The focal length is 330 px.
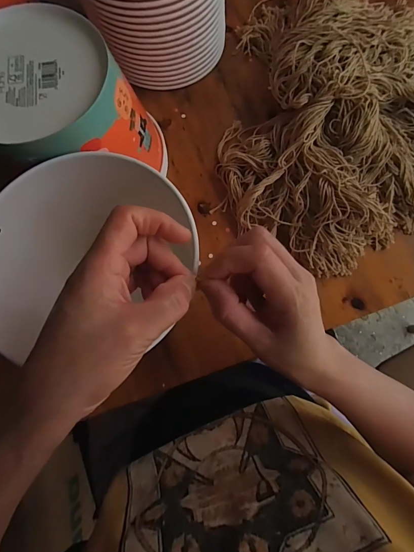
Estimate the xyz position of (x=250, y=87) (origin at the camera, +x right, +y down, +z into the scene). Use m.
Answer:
(0.058, -0.247, 0.400)

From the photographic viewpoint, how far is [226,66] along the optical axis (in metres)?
0.406

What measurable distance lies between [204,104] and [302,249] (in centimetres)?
22.6

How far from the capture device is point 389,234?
1.132 feet

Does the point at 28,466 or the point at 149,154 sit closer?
the point at 28,466

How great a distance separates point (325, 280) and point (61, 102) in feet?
0.993

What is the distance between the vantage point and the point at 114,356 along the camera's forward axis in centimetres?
17.7

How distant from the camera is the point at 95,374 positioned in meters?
0.175

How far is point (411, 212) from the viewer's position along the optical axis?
0.344 m

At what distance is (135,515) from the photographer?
284 millimetres

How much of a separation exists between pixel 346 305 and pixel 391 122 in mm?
218

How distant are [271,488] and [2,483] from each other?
186mm

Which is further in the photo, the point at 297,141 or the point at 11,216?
the point at 297,141

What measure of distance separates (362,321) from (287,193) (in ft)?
2.682

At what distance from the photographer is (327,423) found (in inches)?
12.34

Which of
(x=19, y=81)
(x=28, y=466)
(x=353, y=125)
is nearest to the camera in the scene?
(x=28, y=466)

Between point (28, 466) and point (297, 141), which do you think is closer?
point (28, 466)

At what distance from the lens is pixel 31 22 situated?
0.258m

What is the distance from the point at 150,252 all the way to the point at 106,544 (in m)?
0.214

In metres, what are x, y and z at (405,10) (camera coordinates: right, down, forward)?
(0.247, -0.330, 0.354)

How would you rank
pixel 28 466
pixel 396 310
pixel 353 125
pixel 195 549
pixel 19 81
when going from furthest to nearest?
pixel 396 310, pixel 353 125, pixel 19 81, pixel 195 549, pixel 28 466

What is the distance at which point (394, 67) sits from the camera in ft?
1.131

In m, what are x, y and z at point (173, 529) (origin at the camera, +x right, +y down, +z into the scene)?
(-0.021, 0.178, 0.253)
